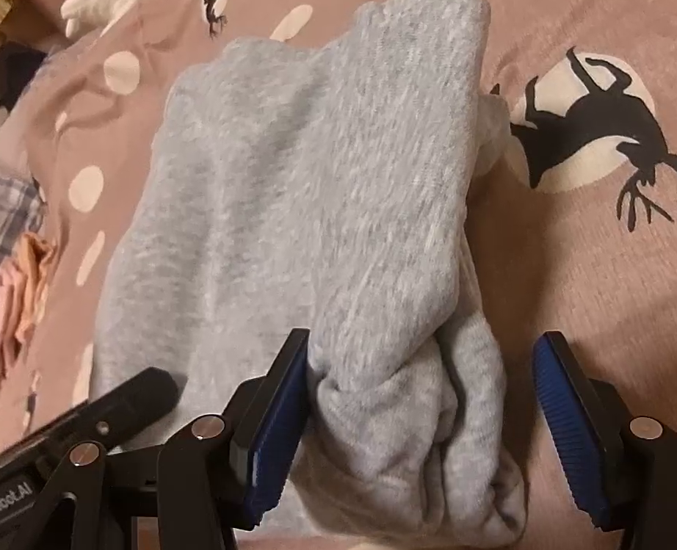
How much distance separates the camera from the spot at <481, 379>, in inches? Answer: 3.8 in
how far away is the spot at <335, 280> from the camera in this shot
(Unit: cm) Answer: 10.4 cm
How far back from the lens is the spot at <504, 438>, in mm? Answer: 117 mm
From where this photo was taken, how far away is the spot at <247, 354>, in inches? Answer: 6.3 in
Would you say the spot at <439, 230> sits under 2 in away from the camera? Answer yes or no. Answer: no
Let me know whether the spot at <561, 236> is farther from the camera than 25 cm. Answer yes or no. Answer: no
